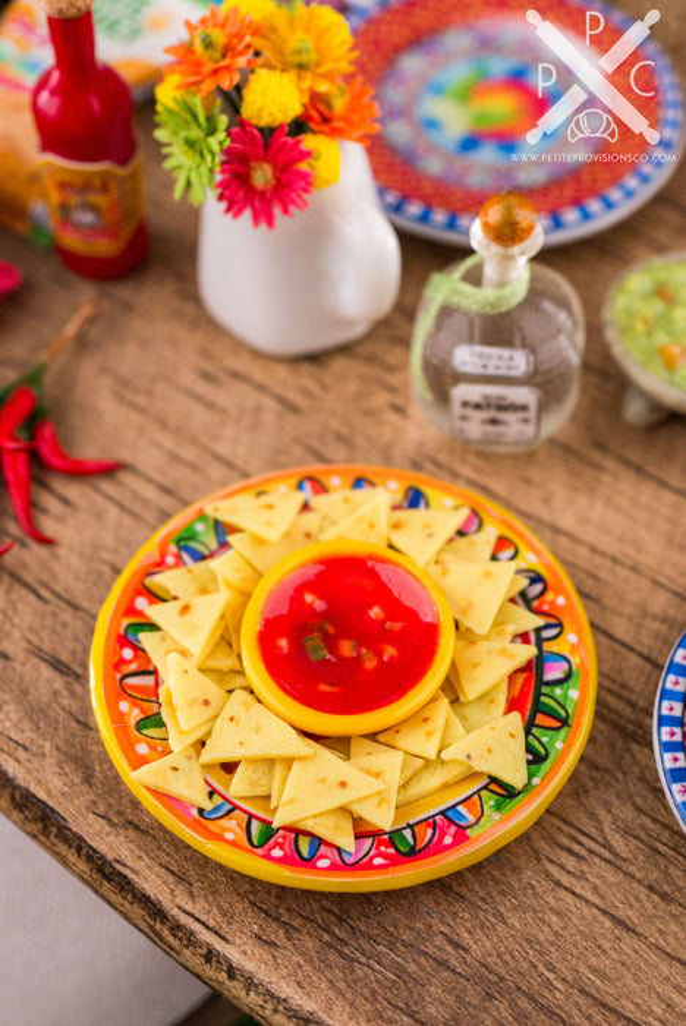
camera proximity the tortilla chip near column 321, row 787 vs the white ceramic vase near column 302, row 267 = The tortilla chip.
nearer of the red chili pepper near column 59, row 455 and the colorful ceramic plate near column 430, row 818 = The colorful ceramic plate.
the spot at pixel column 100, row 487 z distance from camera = 0.123 metres.
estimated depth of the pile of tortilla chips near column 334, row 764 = 0.102 metres.
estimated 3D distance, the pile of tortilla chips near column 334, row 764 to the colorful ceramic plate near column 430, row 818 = 0.006 metres.
